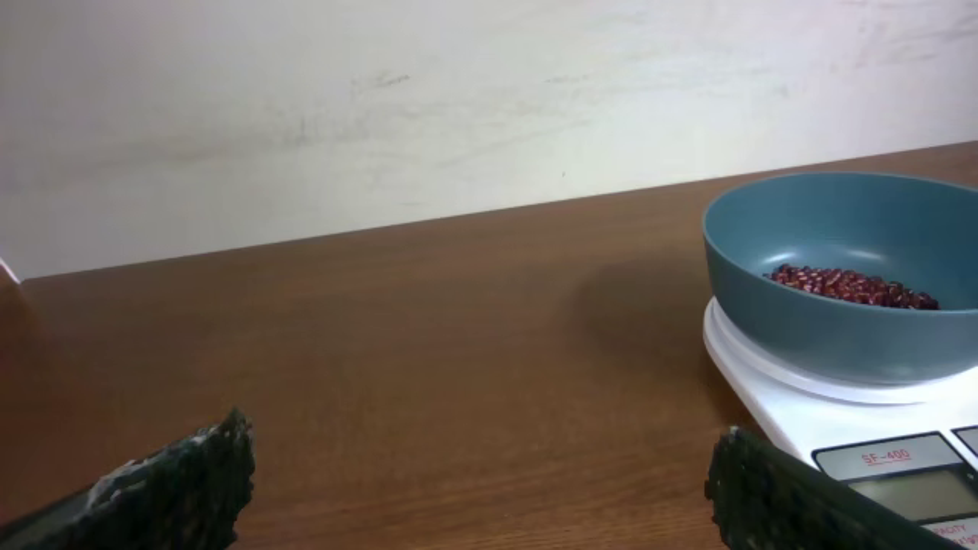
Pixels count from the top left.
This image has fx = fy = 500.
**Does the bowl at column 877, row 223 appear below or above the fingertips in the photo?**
above

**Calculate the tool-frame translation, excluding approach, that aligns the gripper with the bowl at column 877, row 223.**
26 cm right; 4 cm down

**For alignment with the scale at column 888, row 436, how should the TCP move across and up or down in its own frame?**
21 cm right; 11 cm down

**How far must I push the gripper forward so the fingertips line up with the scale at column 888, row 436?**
12 cm

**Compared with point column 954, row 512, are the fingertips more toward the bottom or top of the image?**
top

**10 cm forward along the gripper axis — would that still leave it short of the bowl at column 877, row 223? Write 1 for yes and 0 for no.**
1

